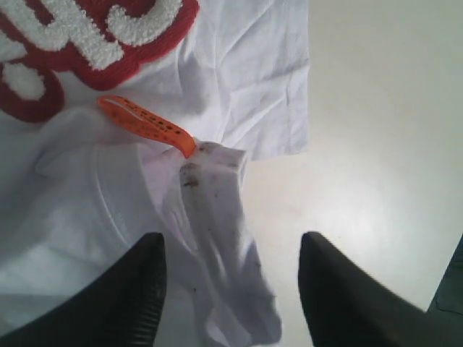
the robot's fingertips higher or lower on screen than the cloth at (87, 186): lower
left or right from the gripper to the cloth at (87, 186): left
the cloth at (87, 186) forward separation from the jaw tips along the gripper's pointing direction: 4 cm
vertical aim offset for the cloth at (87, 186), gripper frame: up: 1 cm
